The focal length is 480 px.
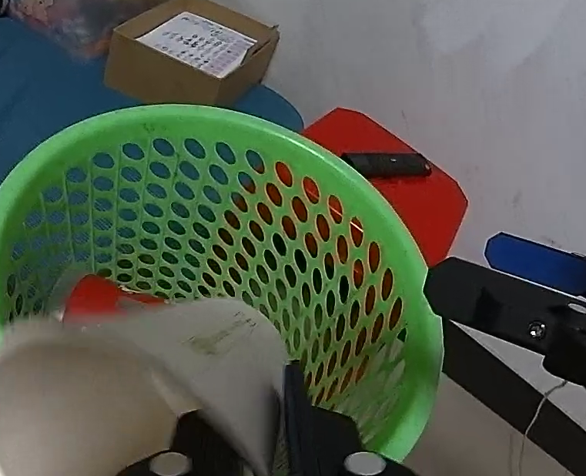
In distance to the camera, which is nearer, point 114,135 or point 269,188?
point 114,135

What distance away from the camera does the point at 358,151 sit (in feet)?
2.300

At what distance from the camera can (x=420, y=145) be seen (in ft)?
2.744

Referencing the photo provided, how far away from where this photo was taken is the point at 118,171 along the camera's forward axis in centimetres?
31.1

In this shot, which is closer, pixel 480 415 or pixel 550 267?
pixel 550 267

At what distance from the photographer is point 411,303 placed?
0.965 ft

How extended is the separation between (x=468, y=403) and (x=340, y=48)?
2.772 feet

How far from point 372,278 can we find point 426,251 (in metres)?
0.307

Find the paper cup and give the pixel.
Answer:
(125, 394)

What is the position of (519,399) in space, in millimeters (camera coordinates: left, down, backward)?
(-554, 382, -1010)

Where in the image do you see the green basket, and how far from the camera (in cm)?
(402, 271), 30.9 cm

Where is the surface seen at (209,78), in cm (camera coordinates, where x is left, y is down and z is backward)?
(12.0, -23.5, -66.6)

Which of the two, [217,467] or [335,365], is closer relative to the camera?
[217,467]

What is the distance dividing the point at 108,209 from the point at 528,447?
1151 mm

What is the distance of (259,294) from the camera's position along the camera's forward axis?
0.425 m

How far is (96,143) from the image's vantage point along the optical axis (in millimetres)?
280

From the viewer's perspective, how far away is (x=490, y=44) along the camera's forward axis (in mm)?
683

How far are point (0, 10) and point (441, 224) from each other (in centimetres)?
91.1

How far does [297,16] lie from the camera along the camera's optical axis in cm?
81.8
